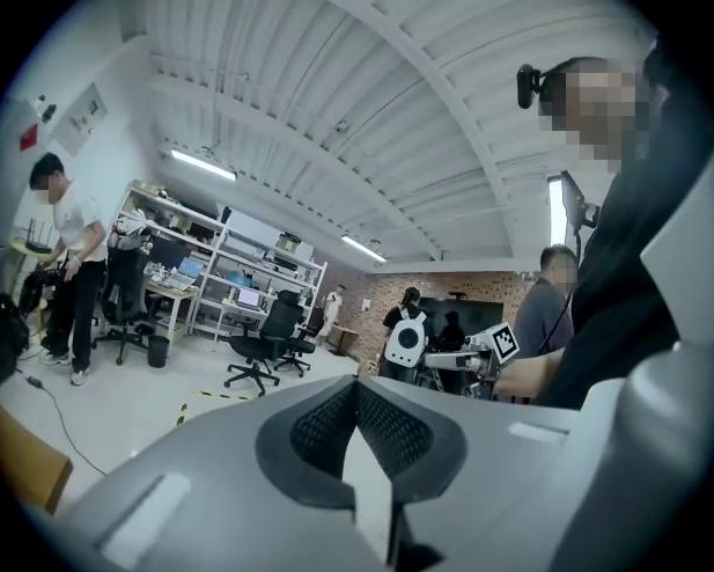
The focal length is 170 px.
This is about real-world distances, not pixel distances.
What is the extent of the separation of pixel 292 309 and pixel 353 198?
1938 mm

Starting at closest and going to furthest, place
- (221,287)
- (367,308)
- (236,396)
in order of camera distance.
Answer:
(236,396)
(221,287)
(367,308)

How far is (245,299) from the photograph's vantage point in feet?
7.787

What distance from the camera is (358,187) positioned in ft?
7.093

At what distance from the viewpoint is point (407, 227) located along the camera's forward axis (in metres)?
2.763

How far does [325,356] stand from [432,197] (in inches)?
146.30

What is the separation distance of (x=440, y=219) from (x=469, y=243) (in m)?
0.955

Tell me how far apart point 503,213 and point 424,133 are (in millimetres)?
1308

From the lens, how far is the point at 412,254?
396.9 centimetres

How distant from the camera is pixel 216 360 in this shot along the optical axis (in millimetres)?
1714

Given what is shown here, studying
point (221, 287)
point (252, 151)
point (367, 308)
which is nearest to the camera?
point (252, 151)

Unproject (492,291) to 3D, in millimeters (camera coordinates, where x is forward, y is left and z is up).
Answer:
(2451, -2208, -81)

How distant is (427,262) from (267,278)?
373.8 cm

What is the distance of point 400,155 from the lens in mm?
1642

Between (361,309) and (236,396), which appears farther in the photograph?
(361,309)

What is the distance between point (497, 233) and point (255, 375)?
3.775 m

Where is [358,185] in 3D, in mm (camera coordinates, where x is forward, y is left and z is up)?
(2155, -19, 1343)

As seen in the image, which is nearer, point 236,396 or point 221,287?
point 236,396

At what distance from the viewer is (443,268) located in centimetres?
321.5

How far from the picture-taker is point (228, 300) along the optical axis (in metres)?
2.224

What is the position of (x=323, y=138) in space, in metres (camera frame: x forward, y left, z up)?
(1.634, 0.376, 1.694)

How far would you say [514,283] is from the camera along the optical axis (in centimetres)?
221.0

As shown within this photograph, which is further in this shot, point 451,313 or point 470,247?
point 470,247
